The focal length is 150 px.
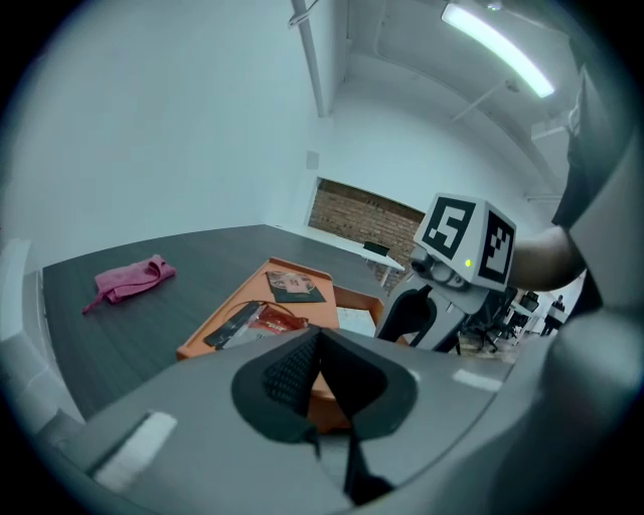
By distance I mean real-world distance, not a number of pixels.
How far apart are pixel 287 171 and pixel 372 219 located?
117.4 cm

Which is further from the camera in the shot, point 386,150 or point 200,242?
point 386,150

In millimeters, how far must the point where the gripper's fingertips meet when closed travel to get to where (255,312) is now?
88

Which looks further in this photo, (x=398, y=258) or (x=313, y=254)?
(x=398, y=258)

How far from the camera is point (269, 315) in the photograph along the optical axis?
156 millimetres

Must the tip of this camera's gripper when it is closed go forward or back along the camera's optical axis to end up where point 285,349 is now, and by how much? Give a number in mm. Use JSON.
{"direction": "back", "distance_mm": 39}

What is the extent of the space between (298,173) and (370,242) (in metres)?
1.013

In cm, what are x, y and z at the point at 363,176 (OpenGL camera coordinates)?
(52.4, 91.7, -159.1)

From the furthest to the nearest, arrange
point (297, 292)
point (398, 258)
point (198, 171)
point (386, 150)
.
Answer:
point (398, 258) > point (386, 150) > point (198, 171) > point (297, 292)

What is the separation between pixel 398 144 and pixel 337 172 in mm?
831

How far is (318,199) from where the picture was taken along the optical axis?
72.35 inches

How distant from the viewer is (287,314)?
0.168 meters

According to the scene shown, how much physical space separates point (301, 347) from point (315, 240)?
3.254 ft

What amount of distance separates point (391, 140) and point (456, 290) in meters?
2.060

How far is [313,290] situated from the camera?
0.242 m

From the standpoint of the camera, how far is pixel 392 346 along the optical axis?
0.227 ft

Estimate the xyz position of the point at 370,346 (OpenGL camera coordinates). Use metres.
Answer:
(0.029, -0.049, -0.073)

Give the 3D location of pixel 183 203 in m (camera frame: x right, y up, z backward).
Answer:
(-0.482, 0.189, -0.425)

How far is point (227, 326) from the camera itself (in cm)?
12.2

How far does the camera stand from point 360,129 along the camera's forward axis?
1.442 meters

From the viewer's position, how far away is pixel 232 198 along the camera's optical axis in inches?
27.04

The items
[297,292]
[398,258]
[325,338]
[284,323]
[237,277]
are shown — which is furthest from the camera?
[398,258]

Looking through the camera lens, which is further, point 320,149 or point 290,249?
point 320,149

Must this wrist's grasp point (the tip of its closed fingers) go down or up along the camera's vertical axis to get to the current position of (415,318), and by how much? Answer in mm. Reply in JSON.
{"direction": "down", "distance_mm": 29}

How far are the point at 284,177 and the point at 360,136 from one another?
3.654 ft

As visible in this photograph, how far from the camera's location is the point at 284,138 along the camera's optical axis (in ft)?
2.966

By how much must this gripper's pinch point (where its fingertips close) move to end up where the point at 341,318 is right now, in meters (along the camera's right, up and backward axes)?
(0.038, -0.067, -0.171)
